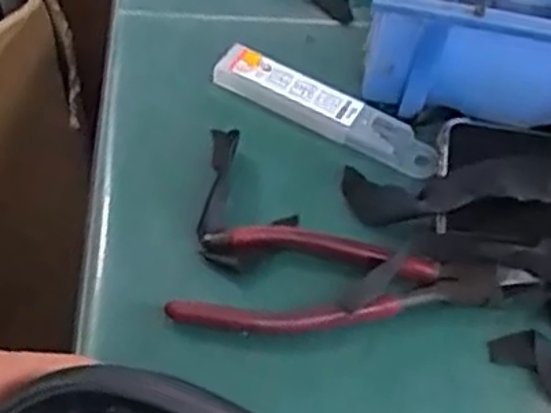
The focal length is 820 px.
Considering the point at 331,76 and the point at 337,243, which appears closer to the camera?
the point at 337,243

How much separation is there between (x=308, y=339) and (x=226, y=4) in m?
0.218

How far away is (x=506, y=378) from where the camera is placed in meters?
0.369

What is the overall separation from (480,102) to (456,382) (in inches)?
6.50

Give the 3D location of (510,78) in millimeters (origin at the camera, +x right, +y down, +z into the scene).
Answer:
(122, -66, 435)

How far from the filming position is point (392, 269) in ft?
1.266

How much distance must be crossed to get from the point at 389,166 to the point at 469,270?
0.073 meters

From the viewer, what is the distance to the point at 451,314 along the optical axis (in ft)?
1.262

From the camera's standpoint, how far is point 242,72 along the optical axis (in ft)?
1.474

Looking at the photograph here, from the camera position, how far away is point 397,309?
1.243ft

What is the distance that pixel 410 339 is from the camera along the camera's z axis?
374 millimetres

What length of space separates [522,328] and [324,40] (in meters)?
0.203

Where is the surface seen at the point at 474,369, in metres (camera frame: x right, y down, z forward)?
(0.090, 0.074, 0.370)

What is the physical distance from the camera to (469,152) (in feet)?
1.374

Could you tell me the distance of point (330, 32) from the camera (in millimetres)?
490

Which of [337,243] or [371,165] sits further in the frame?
[371,165]

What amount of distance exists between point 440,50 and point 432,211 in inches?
3.51

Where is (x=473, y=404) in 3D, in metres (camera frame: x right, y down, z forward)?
(0.086, 0.087, 0.359)

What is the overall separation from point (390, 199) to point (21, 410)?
0.224 m

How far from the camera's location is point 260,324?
1.201ft
